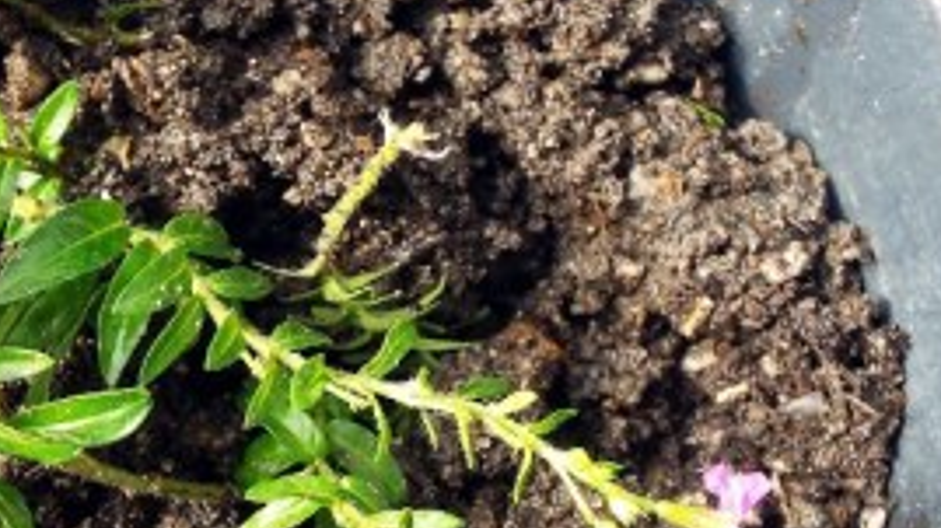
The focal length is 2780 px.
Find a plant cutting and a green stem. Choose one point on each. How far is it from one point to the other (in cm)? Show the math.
Plant cutting: at (89, 326), depth ~ 19.3 cm
Green stem: at (446, 407), depth ~ 17.9 cm
Gap in the image plane ~ 2.4 cm
Depth gap = 19.3 - 17.9 = 1.4 cm
Distance = sqrt(gap in the image plane**2 + depth gap**2) = sqrt(2.4**2 + 1.4**2) = 2.8 cm
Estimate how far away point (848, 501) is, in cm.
19.3
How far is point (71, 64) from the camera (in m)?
0.20
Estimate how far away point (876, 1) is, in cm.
19.1
